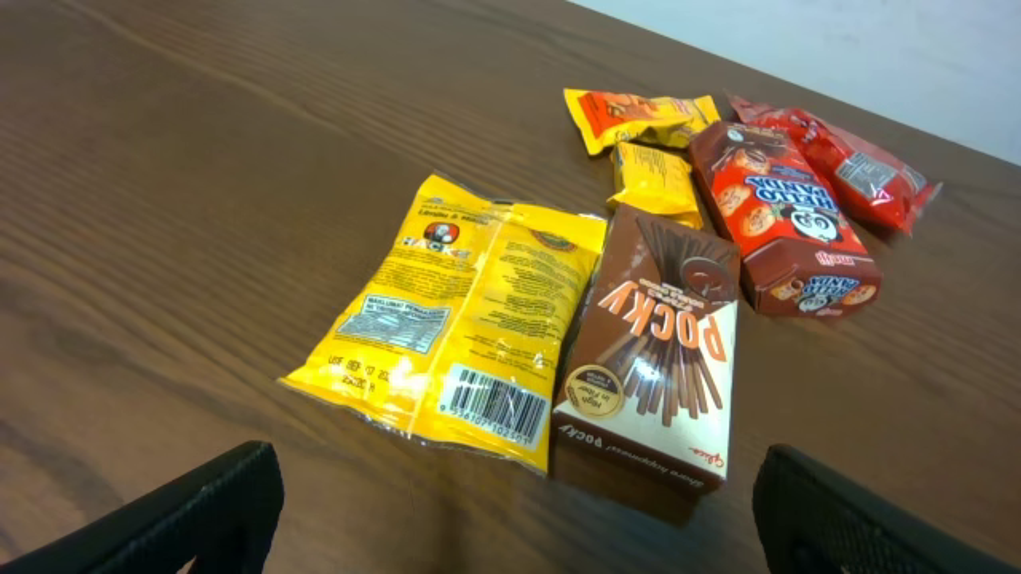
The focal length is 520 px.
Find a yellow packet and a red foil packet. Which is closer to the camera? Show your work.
Yellow packet: pixel (434, 357), depth ≈ 21.5 cm
Red foil packet: pixel (884, 192), depth ≈ 35.4 cm
Compare the depths: 21.5 < 35.4
Answer: yellow packet
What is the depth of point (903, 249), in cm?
37.2
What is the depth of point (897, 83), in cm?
50.9
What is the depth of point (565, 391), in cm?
21.8
